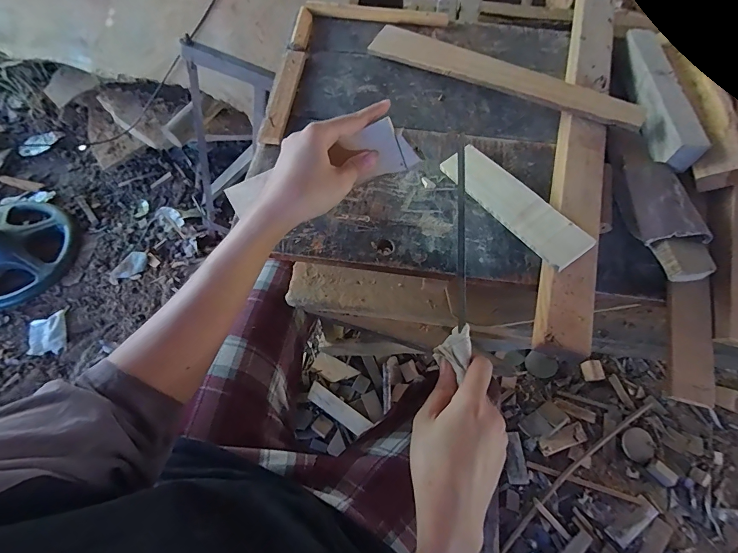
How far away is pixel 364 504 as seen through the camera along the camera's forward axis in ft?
1.433

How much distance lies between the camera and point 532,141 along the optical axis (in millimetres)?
489

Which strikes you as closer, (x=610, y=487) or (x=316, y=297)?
(x=316, y=297)

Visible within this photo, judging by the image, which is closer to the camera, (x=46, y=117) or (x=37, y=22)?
(x=37, y=22)

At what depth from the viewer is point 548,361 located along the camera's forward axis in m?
1.090

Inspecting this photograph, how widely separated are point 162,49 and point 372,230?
1151mm

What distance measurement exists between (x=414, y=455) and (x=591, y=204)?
0.332 m

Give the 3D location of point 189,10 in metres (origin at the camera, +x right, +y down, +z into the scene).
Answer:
(-0.541, -0.804, 1.141)

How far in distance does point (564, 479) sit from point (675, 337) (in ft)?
2.444

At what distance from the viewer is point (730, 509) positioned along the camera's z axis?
93.0cm

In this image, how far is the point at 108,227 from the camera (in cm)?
127.6

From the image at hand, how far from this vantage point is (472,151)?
46.5 centimetres

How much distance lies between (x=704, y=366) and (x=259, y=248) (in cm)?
44.8

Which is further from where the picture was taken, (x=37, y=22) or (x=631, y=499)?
(x=37, y=22)

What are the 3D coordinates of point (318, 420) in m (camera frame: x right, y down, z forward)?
(-0.137, 0.395, 1.026)

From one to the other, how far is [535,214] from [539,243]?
38 mm

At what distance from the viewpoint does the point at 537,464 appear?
966 millimetres

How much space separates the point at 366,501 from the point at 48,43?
5.692 feet

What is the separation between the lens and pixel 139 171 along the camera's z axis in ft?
4.505

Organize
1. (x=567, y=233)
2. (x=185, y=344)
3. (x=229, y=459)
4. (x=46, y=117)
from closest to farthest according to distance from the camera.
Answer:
(x=185, y=344) → (x=567, y=233) → (x=229, y=459) → (x=46, y=117)

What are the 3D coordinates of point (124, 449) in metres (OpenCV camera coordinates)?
(-0.195, 0.139, 0.300)

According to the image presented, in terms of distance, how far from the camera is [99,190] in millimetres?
1351

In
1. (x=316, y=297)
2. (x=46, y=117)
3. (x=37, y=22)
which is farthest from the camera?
(x=46, y=117)
